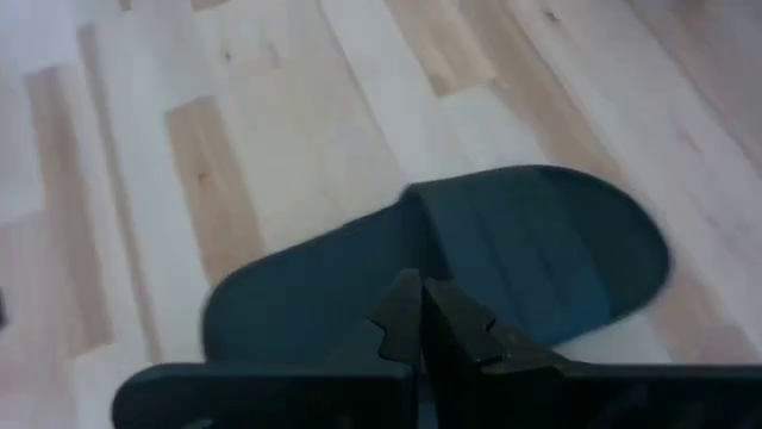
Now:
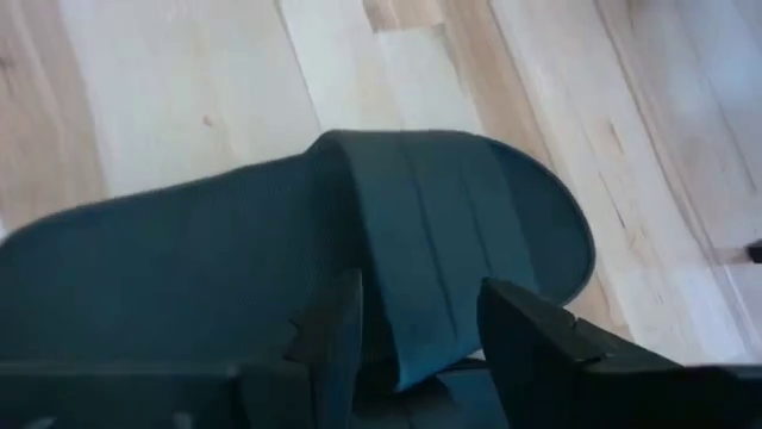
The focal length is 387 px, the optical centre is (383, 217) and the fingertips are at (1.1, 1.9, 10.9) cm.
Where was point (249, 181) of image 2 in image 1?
[359, 230]
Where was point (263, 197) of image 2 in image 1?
[369, 239]
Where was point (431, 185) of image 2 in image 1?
[492, 212]
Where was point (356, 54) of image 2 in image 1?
[426, 117]
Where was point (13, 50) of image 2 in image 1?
[204, 166]
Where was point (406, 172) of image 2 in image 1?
[470, 205]
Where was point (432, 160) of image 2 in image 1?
[491, 193]
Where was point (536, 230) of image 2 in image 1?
[605, 239]
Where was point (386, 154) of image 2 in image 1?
[455, 197]
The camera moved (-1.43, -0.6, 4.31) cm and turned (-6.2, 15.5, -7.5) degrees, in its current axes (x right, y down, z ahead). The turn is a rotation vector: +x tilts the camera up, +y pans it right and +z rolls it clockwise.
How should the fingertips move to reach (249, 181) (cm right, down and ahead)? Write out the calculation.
Same point in image 1: (359, 230)
Lens distortion: small
Corrected for the turn = (359, 230) rotated by (6.2, -15.5, 7.5) degrees = (251, 177)
Parallax in y = 177 − 181 = -4 px, too small to triangulate
Estimated depth ≈ 14.9 cm
Right of the camera = (x − centre x) × depth ÷ focal length = (249 − 383) × 14.9 ÷ 387 = -5.2 cm
Down from the camera = (y − centre y) × depth ÷ focal length = (181 − 217) × 14.9 ÷ 387 = -1.4 cm
From the fingertips = (right, down, depth) − fingertips = (-5.2, -1.4, 14.9) − (1.1, 1.9, 10.9) = (-6.3, -3.3, 4.0) cm
Is that point where the fingertips would close? no
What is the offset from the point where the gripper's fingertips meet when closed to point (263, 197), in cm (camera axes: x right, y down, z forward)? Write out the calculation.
Same point in image 1: (369, 239)
Lens distortion: small
Corrected for the turn = (369, 239) rotated by (6.2, -15.5, 7.5) degrees = (261, 188)
Parallax in y = 188 − 197 = -9 px, too small to triangulate
Estimated depth ≈ 15.0 cm
Right of the camera = (x − centre x) × depth ÷ focal length = (263 − 383) × 15.0 ÷ 387 = -4.7 cm
Down from the camera = (y − centre y) × depth ÷ focal length = (197 − 217) × 15.0 ÷ 387 = -0.8 cm
From the fingertips = (right, down, depth) − fingertips = (-4.7, -0.8, 15.0) − (1.1, 1.9, 10.9) = (-5.8, -2.7, 4.1) cm
Is that point where the fingertips would close? no
